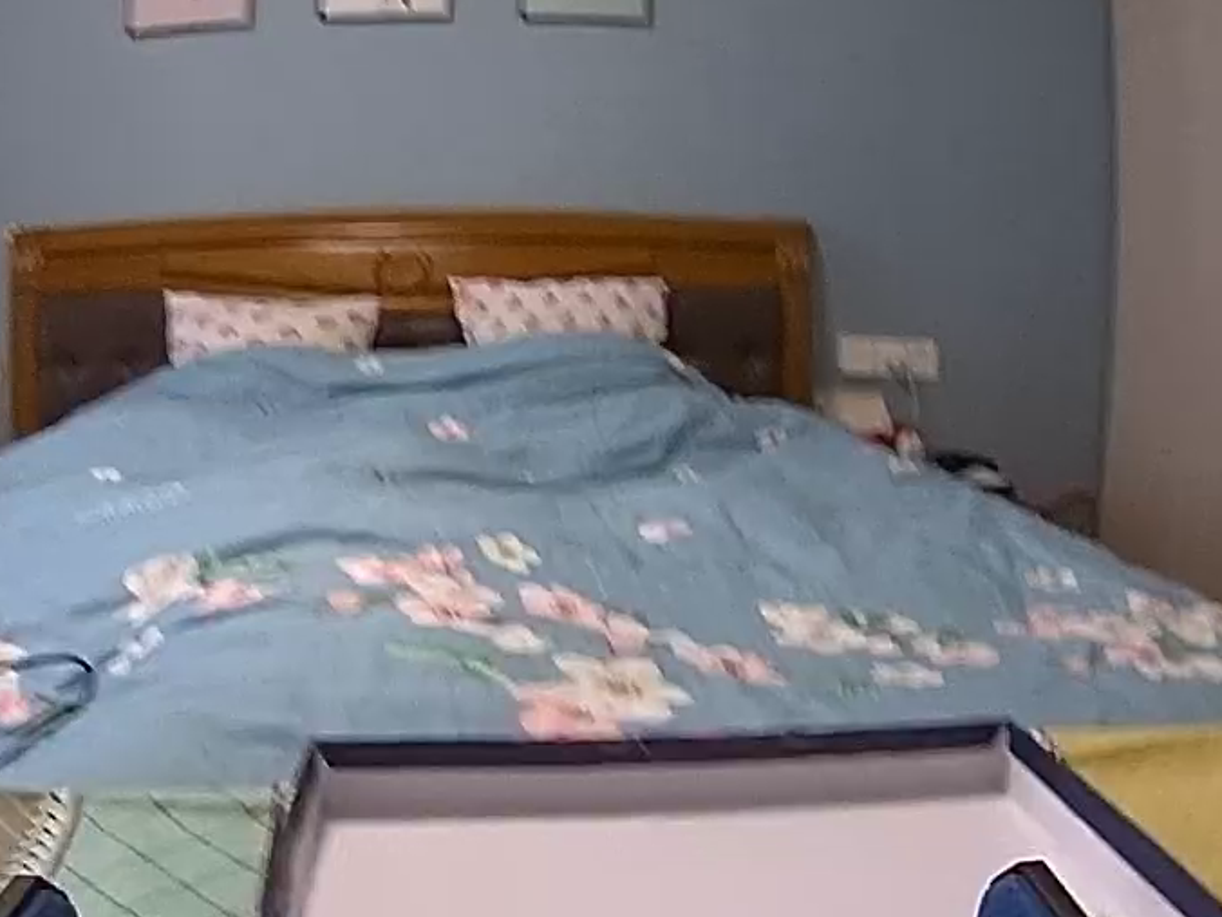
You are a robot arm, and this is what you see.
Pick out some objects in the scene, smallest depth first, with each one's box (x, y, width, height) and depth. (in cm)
white patterned pillow: [164, 289, 216, 76], 222.0 cm
white patterned pillow: [450, 277, 219, 68], 225.4 cm

